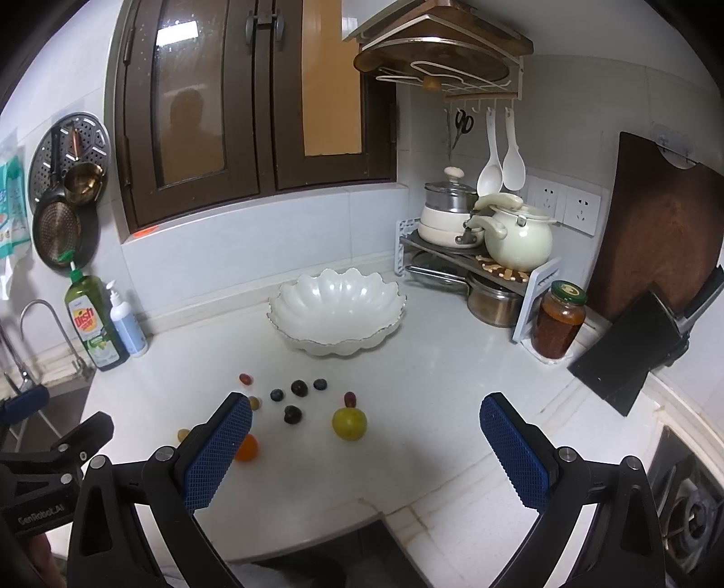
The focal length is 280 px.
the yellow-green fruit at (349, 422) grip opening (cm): 4.8
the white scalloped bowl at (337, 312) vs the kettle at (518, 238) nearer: kettle
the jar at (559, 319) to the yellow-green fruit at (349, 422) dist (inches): 16.3
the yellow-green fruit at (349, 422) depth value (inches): 13.7
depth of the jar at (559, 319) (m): 0.431
